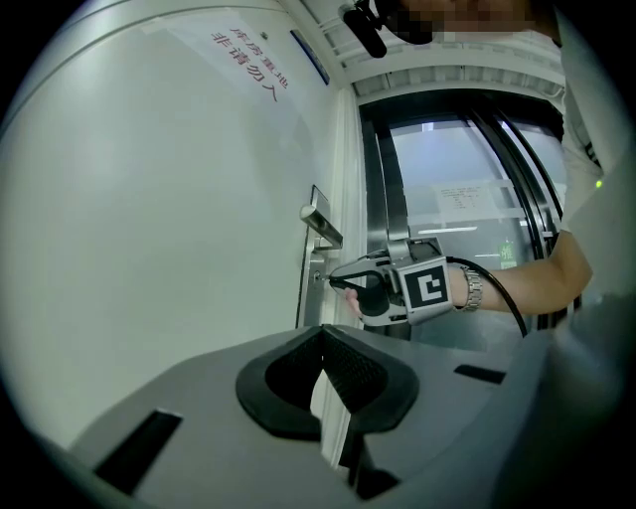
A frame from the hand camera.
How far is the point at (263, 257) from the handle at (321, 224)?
approx. 9.2 cm
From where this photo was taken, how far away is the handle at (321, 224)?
approx. 20.5 cm
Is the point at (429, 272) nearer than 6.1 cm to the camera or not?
no
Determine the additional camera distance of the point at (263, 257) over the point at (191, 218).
approx. 8.1 cm
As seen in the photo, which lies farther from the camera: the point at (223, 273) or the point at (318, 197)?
the point at (318, 197)
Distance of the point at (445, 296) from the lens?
approx. 13.0 cm
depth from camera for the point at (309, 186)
approx. 30.5 cm
